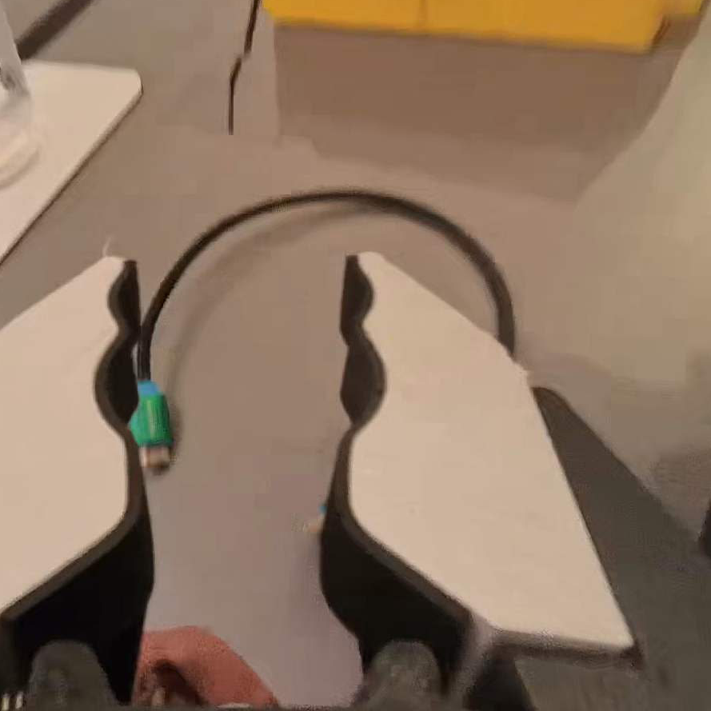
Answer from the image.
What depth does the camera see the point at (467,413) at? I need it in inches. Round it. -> 4in
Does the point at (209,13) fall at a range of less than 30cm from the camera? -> no
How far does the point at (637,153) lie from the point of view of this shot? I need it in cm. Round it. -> 36cm
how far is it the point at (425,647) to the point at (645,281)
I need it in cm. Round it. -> 28cm
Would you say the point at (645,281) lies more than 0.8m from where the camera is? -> no
